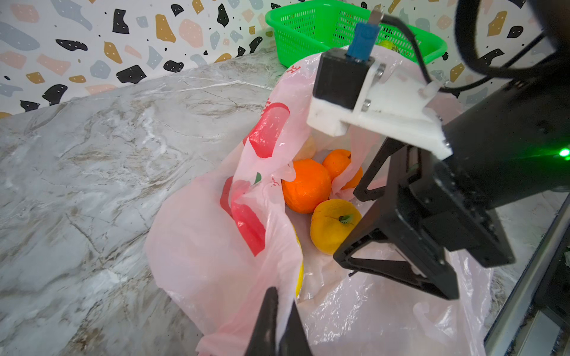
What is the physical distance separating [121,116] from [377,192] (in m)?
0.48

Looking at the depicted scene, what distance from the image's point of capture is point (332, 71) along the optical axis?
0.12 meters

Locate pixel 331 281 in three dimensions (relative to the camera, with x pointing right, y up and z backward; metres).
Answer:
(0.061, -0.107, -0.243)

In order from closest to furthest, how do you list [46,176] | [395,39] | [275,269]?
[275,269]
[46,176]
[395,39]

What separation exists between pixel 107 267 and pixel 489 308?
46.3 centimetres

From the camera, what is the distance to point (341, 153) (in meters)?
0.30

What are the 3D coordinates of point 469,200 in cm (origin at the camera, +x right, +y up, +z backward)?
(10.7, -0.7, -11.3)

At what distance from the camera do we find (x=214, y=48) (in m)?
0.56

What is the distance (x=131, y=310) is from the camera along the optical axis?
22.0 centimetres

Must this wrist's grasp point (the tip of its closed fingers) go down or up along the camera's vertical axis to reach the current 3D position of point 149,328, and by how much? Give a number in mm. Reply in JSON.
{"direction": "down", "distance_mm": 89}

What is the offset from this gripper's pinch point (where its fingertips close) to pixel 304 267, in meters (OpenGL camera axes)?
(0.030, -0.044, -0.158)

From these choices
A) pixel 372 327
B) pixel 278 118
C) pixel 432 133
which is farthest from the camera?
pixel 372 327

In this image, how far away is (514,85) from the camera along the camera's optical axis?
0.10 meters

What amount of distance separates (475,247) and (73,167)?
0.50 m

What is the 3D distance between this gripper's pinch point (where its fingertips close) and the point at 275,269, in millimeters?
14

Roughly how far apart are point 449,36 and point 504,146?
0.61 meters

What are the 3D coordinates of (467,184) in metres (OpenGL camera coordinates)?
(0.107, 0.002, -0.114)

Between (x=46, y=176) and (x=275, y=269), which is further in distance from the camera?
(x=46, y=176)

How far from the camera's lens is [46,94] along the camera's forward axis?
42.1cm

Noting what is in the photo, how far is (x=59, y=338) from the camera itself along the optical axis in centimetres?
20.4

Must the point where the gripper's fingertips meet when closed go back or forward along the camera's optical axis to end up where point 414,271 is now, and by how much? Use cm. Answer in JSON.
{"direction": "forward", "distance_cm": 3.8}

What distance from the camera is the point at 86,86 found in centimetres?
45.0

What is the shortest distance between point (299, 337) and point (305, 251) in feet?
0.67

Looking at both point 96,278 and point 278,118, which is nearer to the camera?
point 278,118

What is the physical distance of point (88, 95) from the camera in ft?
1.51

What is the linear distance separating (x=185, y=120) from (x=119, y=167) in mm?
140
